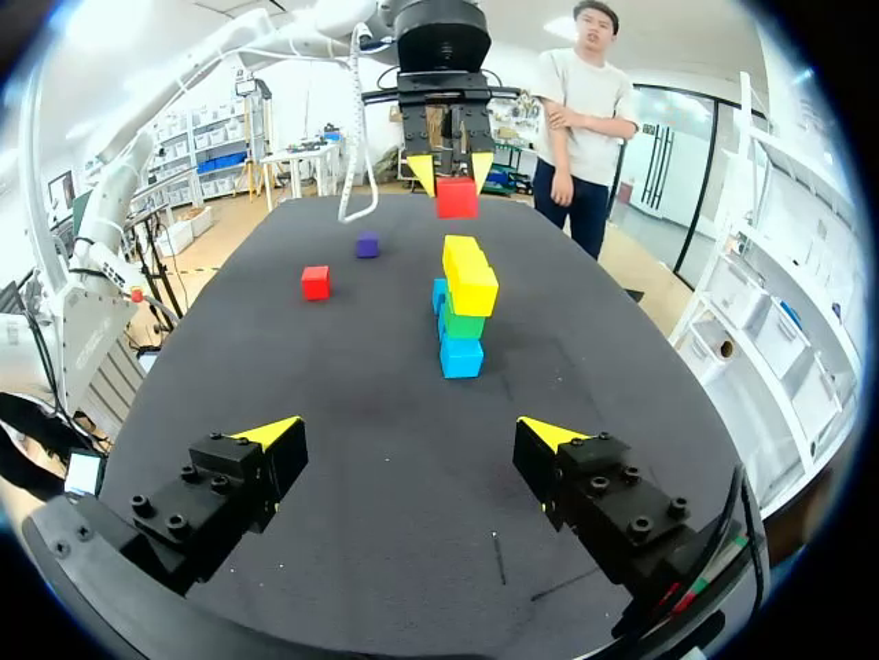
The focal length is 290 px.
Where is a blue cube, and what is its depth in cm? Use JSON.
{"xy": [462, 356], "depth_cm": 24.1}
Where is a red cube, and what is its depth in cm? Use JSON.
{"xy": [456, 193], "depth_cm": 21.0}
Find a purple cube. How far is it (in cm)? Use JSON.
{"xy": [367, 244], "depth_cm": 40.9}
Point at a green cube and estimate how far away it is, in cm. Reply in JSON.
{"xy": [459, 326], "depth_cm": 23.8}
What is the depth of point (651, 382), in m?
0.251
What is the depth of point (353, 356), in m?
0.268
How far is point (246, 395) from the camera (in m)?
0.219
